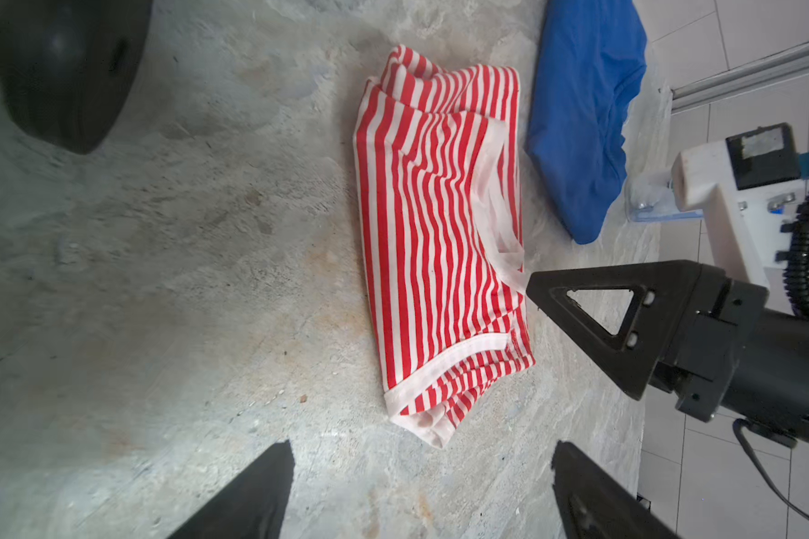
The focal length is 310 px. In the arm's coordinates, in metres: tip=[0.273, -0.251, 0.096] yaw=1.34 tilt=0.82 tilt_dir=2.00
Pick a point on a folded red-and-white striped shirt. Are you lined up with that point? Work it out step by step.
Folded red-and-white striped shirt: at (441, 236)
Where the gripper would land, going straight down: (312, 385)
Gap right in the image ~ 0.077 m
Gap up in the image ~ 0.077 m
Image right, in the arm's axes = (cos(yaw), sin(yaw)) = (cos(1.34), sin(1.34)) = (0.229, 0.973)
Image up, in the arm's axes = (-sin(yaw), cos(yaw)) = (-0.973, 0.229)
Move = gap right * image right + gap up * image up = 0.077 * (0.229, 0.973) + 0.077 * (-0.973, 0.229) = (-0.057, 0.093) m
New position = tip + move = (0.273, -0.251) + (-0.057, 0.093) = (0.216, -0.158) m
Length of the move = sqrt((-0.057)**2 + 0.093**2) = 0.109 m
Lined up (within 0.02 m)? 0.109 >= 0.02, so no
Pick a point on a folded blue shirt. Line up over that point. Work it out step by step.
Folded blue shirt: at (585, 108)
Where the gripper would land, going straight down: (312, 385)
Gap right in the image ~ 0.257 m
Gap up in the image ~ 0.207 m
Image right, in the arm's axes = (cos(yaw), sin(yaw)) = (cos(1.34), sin(1.34)) = (0.229, 0.973)
Image up, in the arm's axes = (-sin(yaw), cos(yaw)) = (-0.973, 0.229)
Move = gap right * image right + gap up * image up = 0.257 * (0.229, 0.973) + 0.207 * (-0.973, 0.229) = (-0.143, 0.297) m
New position = tip + move = (0.273, -0.251) + (-0.143, 0.297) = (0.130, 0.046) m
Length of the move = sqrt((-0.143)**2 + 0.297**2) = 0.330 m
Lined up before the move (within 0.02 m)? 0.330 >= 0.02, so no
